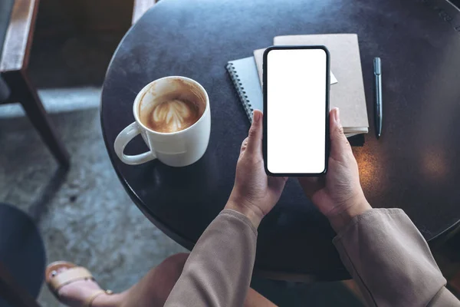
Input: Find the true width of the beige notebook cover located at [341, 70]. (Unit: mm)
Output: Something like 146 mm.
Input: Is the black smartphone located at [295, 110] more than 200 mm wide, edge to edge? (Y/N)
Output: N
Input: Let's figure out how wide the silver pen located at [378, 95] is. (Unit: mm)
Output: About 9 mm, judging by the image.
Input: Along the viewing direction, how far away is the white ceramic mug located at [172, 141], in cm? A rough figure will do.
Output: The depth is 88 cm.
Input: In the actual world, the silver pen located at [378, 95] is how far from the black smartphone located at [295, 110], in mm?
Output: 168 mm or so.
